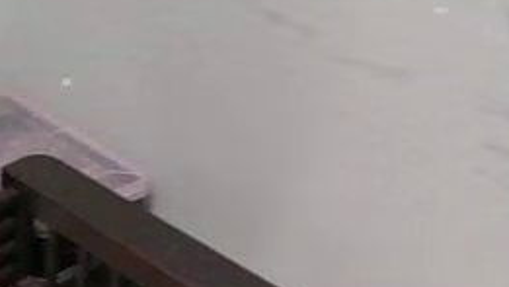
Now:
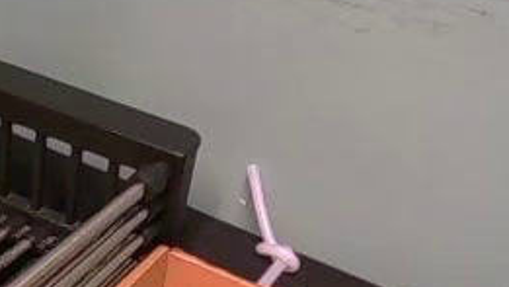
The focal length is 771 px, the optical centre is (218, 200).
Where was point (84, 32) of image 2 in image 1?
[249, 167]
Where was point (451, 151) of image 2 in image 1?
out of view
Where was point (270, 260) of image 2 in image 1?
out of view
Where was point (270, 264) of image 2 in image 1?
out of view
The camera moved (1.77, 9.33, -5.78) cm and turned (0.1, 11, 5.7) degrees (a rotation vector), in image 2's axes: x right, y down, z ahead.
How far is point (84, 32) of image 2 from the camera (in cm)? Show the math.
Same point in image 1: (249, 167)
Lens distortion: small
With the camera's turn undone = (249, 167) rotated by (-0.1, -11, -5.7) degrees = (97, 172)
Disparity in y = 172 - 32 = 140 px
Pixels from centre = 172 - 200 = -28 px
Depth = (focal length * move down - pixels from centre * move ahead) / disparity = (771 * 9.33 - (-28) * (-5.78)) / 140 = (7193.43 - 161.84) / 140 = 7031.59 / 140 = 50.2 cm
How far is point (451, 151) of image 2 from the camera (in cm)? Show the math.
Same point in image 1: out of view, so can't triangulate
Estimated depth ~ 42.2 cm
